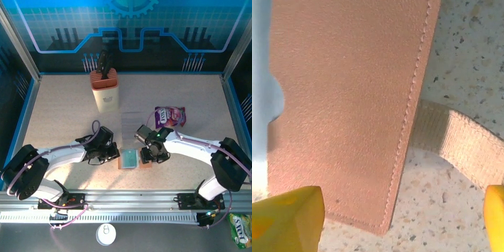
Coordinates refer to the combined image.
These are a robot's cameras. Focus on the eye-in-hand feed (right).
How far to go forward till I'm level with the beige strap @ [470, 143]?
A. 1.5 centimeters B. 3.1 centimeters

A

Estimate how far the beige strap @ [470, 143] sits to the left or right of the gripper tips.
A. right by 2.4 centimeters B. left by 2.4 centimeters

A

